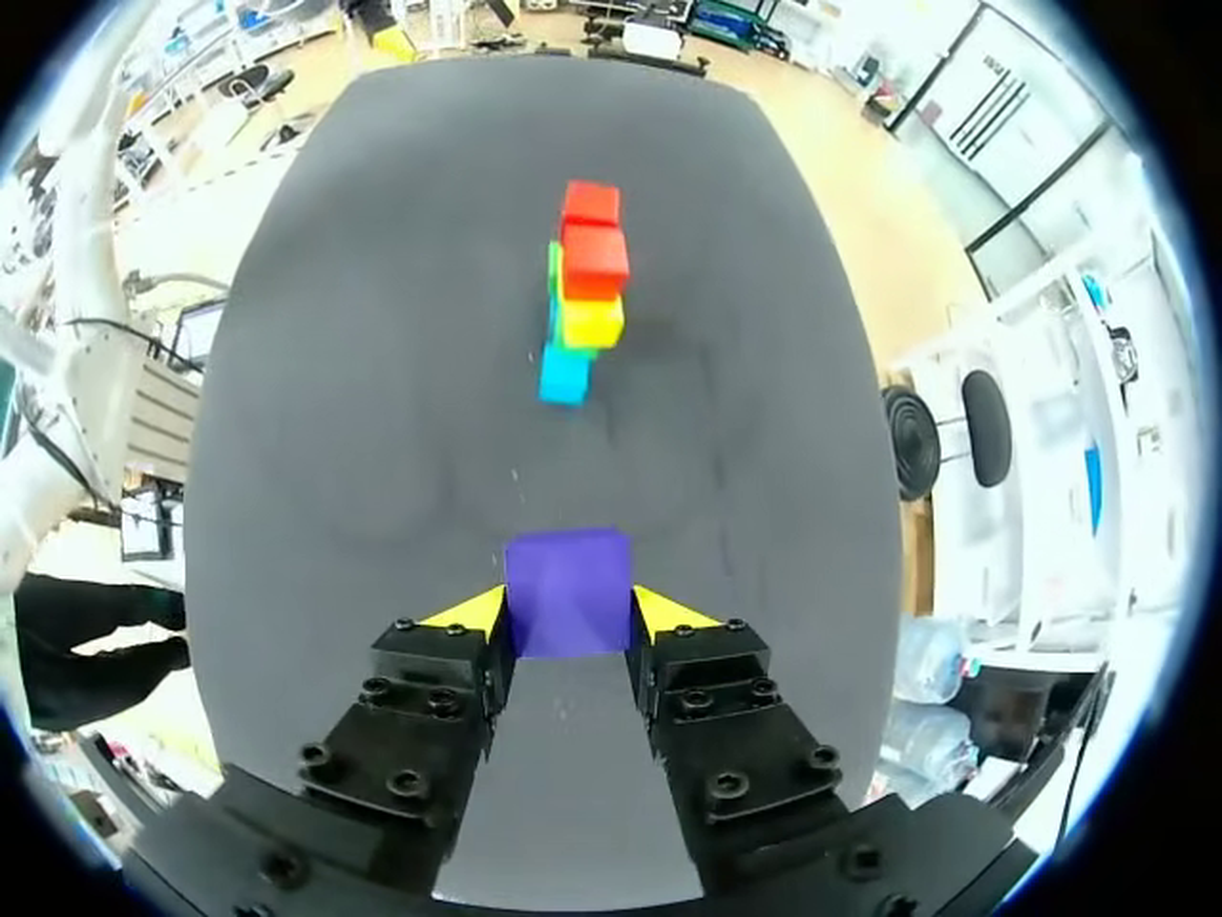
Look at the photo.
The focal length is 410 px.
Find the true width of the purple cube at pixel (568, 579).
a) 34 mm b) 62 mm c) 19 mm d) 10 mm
a)
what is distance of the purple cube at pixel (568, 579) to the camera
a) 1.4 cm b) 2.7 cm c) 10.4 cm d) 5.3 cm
c)
